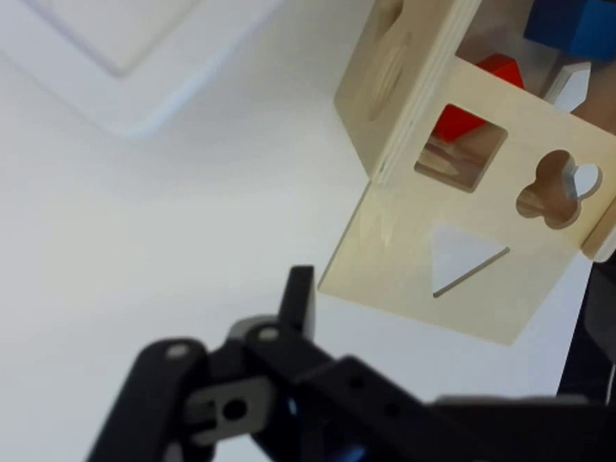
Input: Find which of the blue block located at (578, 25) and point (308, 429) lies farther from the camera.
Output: The blue block located at (578, 25)
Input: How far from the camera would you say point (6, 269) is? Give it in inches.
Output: 15 inches
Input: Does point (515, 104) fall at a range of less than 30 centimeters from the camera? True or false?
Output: True
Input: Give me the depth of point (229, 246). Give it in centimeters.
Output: 39 centimeters
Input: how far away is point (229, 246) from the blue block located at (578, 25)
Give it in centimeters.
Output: 27 centimeters
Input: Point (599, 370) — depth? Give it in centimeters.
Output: 156 centimeters
